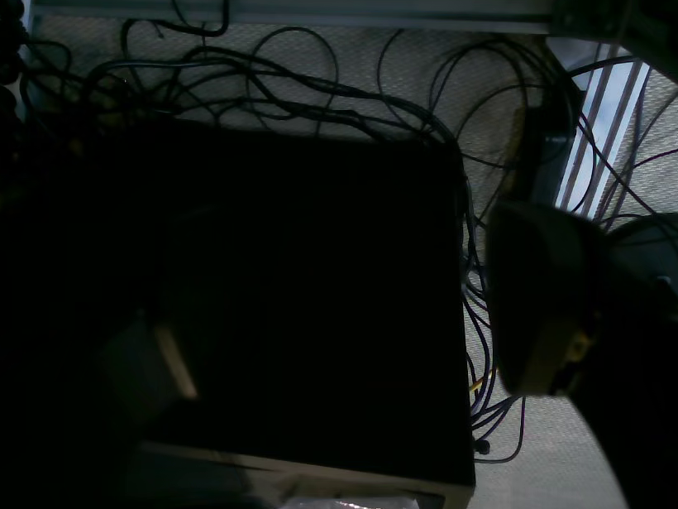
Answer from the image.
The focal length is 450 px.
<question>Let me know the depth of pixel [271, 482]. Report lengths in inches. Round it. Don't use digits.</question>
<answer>eleven inches</answer>
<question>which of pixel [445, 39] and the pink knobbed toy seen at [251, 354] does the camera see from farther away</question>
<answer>pink knobbed toy not visible</answer>
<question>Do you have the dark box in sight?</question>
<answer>yes</answer>
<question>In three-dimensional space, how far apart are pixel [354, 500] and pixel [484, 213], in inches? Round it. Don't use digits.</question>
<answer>twenty inches</answer>
